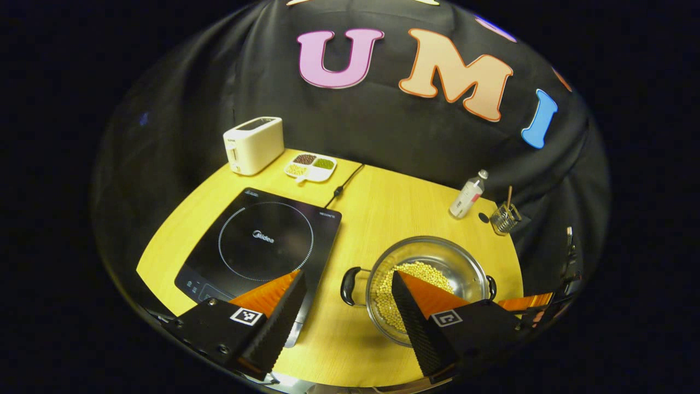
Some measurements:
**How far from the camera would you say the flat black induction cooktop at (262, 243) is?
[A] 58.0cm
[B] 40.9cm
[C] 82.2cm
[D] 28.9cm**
[D] 28.9cm

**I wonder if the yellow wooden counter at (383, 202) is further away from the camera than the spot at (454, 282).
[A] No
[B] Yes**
[B] Yes

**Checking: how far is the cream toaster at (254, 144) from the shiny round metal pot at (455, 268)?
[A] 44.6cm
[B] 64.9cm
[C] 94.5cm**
[B] 64.9cm

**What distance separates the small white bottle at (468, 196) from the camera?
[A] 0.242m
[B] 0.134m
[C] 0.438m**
[C] 0.438m

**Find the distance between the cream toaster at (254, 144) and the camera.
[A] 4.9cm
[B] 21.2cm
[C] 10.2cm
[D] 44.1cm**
[D] 44.1cm

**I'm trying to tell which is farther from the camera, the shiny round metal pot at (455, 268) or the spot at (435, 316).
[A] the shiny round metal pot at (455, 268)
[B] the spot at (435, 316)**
[A] the shiny round metal pot at (455, 268)

